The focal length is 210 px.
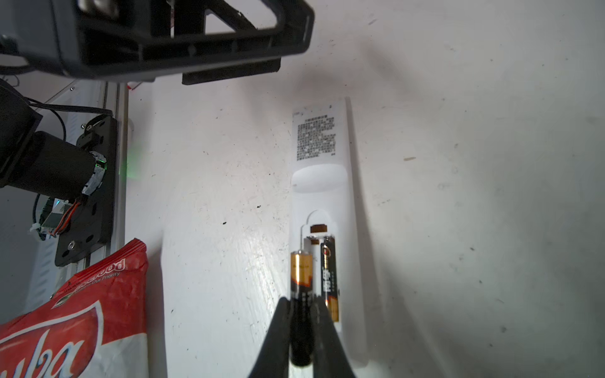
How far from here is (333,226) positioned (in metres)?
0.142

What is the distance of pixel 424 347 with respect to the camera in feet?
0.394

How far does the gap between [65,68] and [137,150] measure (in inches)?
10.60

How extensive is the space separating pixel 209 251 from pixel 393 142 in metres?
0.177

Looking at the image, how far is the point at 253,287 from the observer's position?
164mm

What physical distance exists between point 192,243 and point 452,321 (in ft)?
0.665

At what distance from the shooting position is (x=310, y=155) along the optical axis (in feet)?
0.551

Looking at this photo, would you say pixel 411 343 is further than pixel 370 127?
No

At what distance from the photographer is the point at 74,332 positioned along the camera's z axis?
0.156m

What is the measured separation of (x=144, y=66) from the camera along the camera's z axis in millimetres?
69

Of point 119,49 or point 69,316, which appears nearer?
point 119,49

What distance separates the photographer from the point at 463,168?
5.71 inches

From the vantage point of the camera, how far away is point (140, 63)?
0.068 m

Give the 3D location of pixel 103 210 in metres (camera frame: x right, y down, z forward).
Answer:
(-0.227, 0.027, 0.243)

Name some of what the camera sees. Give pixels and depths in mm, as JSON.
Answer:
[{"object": "held battery", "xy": [301, 278], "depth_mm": 94}, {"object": "seated battery", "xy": [328, 275], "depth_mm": 132}]

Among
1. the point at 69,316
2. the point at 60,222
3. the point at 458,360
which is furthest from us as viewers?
the point at 60,222

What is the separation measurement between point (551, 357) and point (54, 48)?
226mm

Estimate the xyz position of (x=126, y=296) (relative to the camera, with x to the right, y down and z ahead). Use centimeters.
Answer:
(-14.3, 8.5, 17.3)
